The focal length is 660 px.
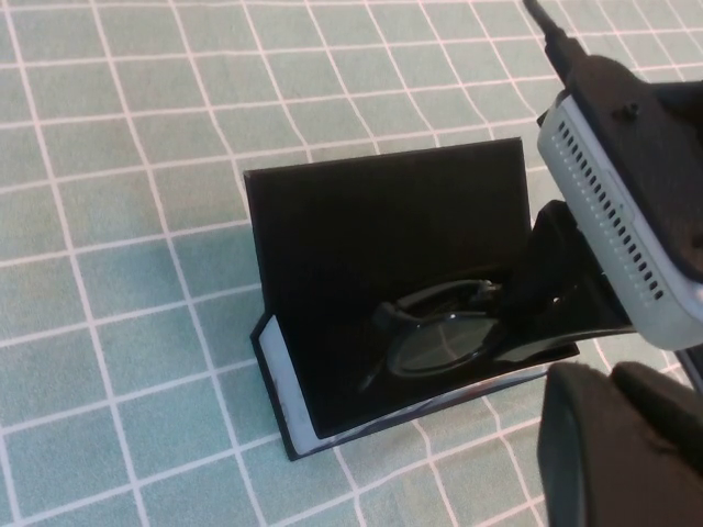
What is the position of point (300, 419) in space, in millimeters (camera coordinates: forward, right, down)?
(312, -22, 69)

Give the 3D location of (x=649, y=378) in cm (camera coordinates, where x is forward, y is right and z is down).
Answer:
(10.7, 4.9, 1.7)

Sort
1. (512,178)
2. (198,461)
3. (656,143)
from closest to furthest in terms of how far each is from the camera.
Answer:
(656,143) < (198,461) < (512,178)

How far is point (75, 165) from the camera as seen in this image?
14.06 inches

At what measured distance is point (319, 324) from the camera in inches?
12.60

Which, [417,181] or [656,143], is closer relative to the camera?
[656,143]

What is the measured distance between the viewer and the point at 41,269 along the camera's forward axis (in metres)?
0.33

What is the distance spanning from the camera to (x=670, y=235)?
167mm

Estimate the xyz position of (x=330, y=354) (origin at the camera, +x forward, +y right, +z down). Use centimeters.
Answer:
(31.6, -0.8, 3.8)

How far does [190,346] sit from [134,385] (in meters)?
0.03

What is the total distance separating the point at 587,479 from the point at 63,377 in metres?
0.28

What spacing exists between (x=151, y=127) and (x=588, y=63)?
0.864ft

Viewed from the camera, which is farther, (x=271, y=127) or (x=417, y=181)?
(x=271, y=127)

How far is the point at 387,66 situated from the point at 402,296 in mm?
208

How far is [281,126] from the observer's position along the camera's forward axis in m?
0.41

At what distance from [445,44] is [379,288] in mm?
251

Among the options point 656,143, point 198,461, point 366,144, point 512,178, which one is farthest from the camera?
point 366,144

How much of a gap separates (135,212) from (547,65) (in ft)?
1.13

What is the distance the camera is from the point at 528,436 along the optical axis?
37.4cm

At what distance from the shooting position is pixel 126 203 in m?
0.36

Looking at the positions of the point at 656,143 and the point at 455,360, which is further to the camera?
the point at 455,360

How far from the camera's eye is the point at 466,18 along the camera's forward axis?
520 mm

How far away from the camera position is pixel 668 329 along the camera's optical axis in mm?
173
